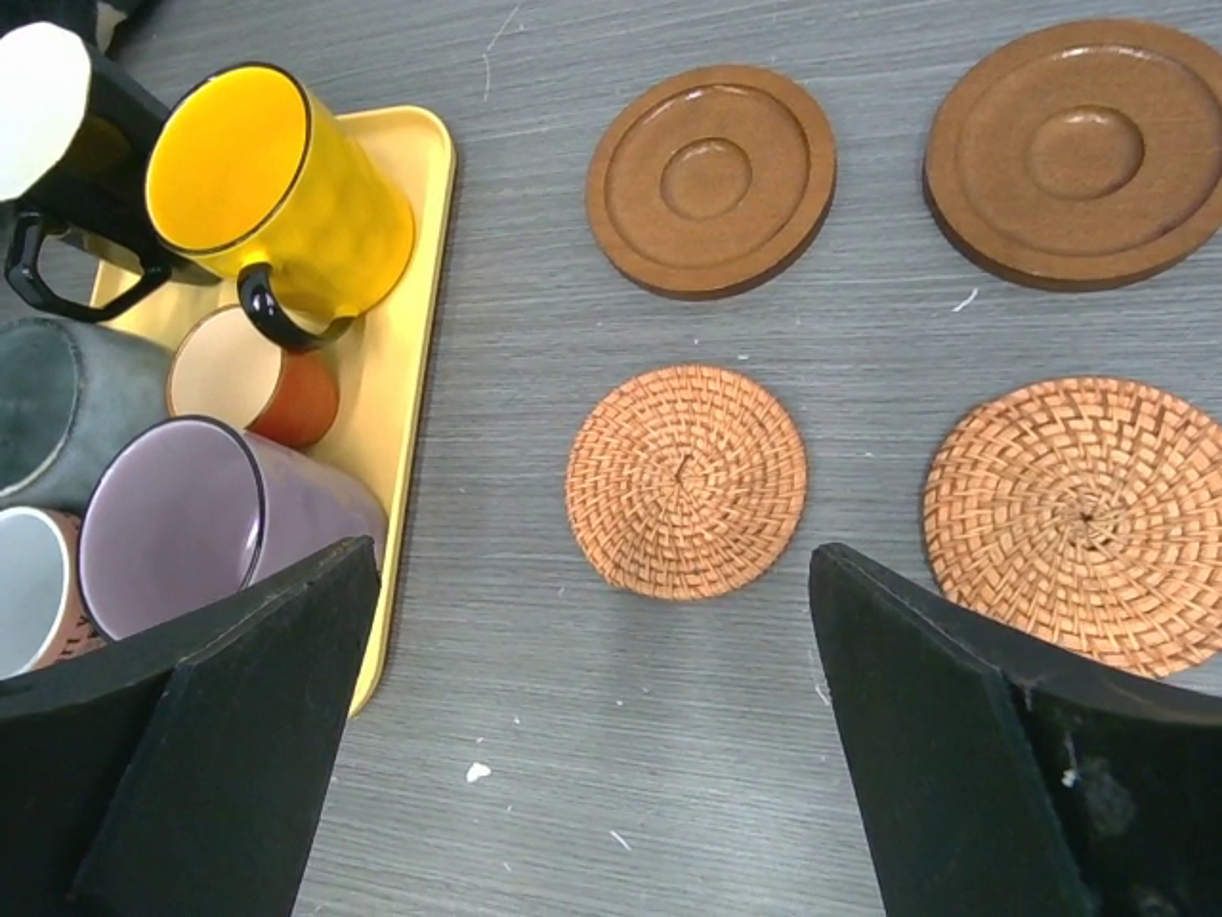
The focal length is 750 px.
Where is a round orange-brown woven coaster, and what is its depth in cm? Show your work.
Position in the image: (684, 486)
Edge pixels: (566, 482), (806, 482)
Apparent span = 806 - 566 = 240 px
Physical span ~ 9.8 cm
Depth = focal length * physical span / apparent span = 750 * 9.8 / 240 = 30.6 cm
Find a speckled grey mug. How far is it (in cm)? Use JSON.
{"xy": [83, 386], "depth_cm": 30.4}
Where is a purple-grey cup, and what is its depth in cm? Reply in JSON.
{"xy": [205, 507], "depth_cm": 32.3}
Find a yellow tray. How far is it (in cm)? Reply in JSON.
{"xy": [379, 358], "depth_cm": 36.5}
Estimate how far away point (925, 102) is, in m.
0.312
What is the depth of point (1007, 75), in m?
0.294
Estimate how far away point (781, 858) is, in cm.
26.8
